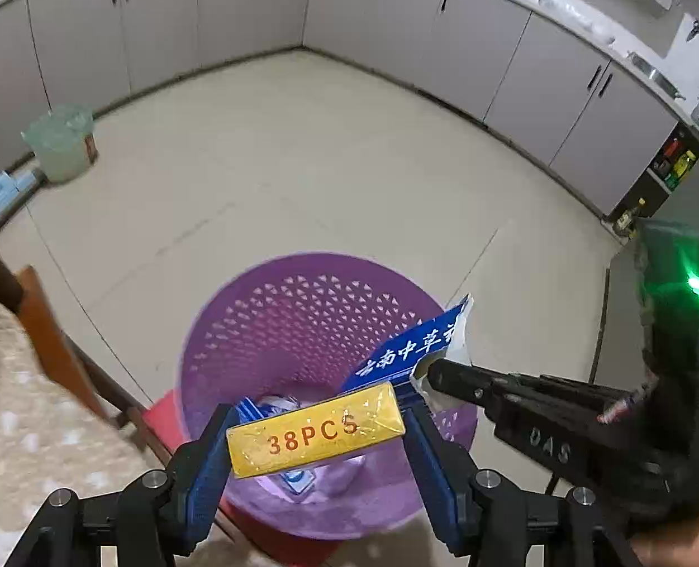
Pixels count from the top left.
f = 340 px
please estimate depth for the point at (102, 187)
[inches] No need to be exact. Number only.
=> 33
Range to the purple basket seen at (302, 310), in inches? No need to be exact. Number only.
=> 13
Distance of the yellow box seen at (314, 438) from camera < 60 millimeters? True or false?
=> false
